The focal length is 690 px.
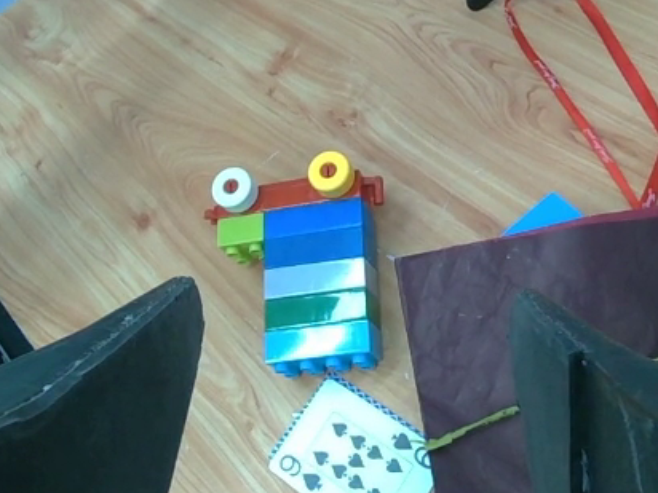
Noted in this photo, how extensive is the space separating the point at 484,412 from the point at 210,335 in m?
0.189

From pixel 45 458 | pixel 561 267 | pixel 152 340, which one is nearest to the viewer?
pixel 45 458

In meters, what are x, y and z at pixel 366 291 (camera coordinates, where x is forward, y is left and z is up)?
(0.404, -0.023, -0.026)

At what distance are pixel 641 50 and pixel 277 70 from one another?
0.915 ft

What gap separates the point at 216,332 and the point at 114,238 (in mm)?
124

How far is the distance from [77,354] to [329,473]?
12.51 inches

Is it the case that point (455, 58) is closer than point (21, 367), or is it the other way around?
point (21, 367)

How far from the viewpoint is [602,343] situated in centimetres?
10.3

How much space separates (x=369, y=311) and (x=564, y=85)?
8.53 inches

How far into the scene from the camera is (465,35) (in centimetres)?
51.6

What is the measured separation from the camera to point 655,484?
0.067 metres

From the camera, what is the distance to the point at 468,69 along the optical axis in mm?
499

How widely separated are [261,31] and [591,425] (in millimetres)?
547

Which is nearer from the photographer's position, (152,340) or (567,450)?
(567,450)

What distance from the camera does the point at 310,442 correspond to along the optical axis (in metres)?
0.410

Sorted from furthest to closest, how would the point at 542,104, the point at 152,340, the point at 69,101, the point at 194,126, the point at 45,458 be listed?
1. the point at 69,101
2. the point at 194,126
3. the point at 542,104
4. the point at 152,340
5. the point at 45,458

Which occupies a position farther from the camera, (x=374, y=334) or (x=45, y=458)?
(x=374, y=334)

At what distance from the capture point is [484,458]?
366mm

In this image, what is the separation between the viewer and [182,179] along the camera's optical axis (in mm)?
533

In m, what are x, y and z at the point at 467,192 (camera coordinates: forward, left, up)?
(0.454, -0.093, 0.037)

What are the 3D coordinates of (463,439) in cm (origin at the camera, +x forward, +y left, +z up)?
(37.3, -7.4, -10.5)

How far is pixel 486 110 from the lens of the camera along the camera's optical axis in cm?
47.8

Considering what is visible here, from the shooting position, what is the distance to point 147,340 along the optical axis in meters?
0.119
